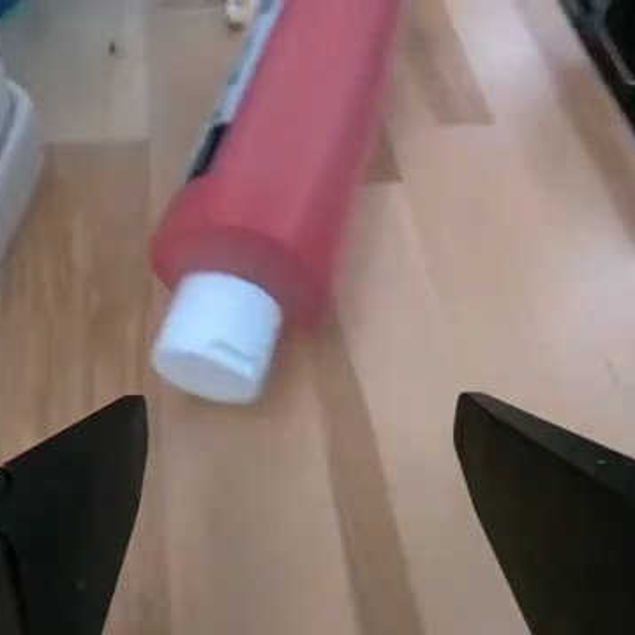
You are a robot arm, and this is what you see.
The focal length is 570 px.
Input: Would the white cap at (x=214, y=346) go between two walls 1 cm apart?
Output: no
Input: Say the depth of the white cap at (x=214, y=346). I need it in cm.
Output: approx. 13.2 cm
